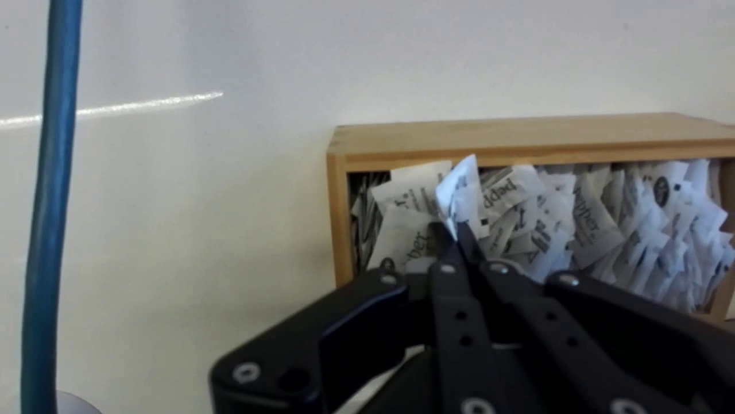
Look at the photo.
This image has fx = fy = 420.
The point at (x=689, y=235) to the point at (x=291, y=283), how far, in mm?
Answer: 201 mm
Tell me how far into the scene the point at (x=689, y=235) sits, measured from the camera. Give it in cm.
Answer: 17.8 cm
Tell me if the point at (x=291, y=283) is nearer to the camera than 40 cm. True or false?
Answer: True
